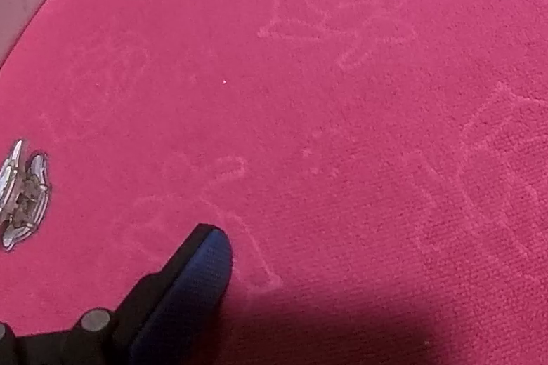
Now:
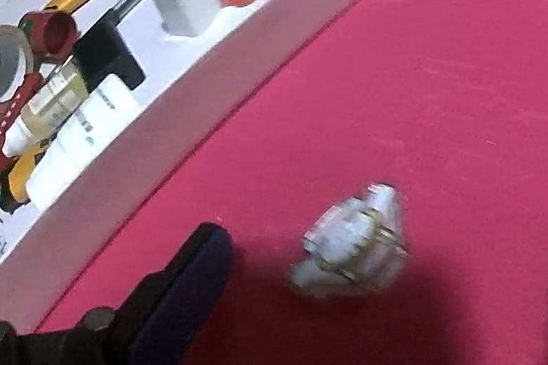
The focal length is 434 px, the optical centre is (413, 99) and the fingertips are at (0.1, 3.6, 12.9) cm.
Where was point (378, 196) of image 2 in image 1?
[15, 149]
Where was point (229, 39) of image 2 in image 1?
out of view
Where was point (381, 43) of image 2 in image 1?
[42, 46]
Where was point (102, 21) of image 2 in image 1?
out of view
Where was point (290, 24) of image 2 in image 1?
out of view
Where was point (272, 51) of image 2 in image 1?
out of view
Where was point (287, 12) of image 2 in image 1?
out of view
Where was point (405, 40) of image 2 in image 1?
[56, 36]
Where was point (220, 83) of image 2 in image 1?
out of view
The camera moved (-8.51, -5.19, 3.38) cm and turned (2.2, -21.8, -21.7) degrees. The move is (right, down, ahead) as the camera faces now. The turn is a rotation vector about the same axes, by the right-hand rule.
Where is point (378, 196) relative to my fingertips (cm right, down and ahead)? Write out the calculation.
Same point in image 1: (15, 149)
Lens distortion: too large to triangulate
Estimated depth ≈ 12.5 cm
Right of the camera = (x - centre x) × depth / focal length = (378 - 413) × 12.5 / 434 = -1.0 cm
Down from the camera = (y - centre y) × depth / focal length = (196 - 99) × 12.5 / 434 = 2.8 cm
From the fingertips = (right, down, depth) - fingertips = (-1.0, 2.8, 12.5) - (0.1, 3.6, 12.9) = (-1.1, -0.8, -0.4) cm
Between the fingers? yes
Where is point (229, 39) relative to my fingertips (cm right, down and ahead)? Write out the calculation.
Same point in image 1: out of view, so can't triangulate
Estimated depth ≈ 13.9 cm
Right of the camera ≈ -6.3 cm
Down from the camera ≈ -2.1 cm
From the fingertips = (right, down, depth) - fingertips = (-6.3, -2.1, 13.9) - (0.1, 3.6, 12.9) = (-6.4, -5.7, 1.0) cm
Between the fingers? no
